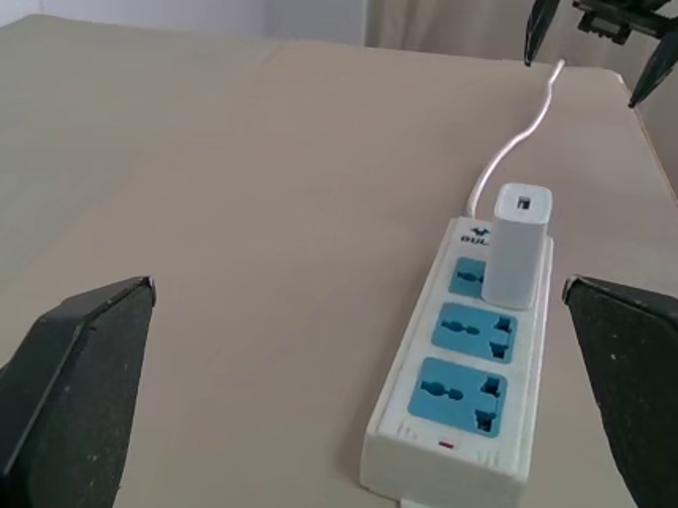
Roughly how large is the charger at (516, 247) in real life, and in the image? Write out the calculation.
Actual size: about 5.7 cm
Edges: (507, 308), (527, 186)
Size in pixels = sqrt((527 - 507)^2 + (308 - 186)^2) = 124 px
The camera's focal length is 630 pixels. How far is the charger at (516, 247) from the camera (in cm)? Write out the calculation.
Depth = focal length * actual size / size in pixels = 630 * 5.7 / 124 = 29.0 cm
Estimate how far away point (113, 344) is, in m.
0.08
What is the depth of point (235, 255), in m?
0.39
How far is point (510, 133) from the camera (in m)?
0.56
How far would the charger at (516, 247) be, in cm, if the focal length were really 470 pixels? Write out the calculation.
Depth = focal length * actual size / size in pixels = 470 * 5.7 / 124 = 21.6 cm
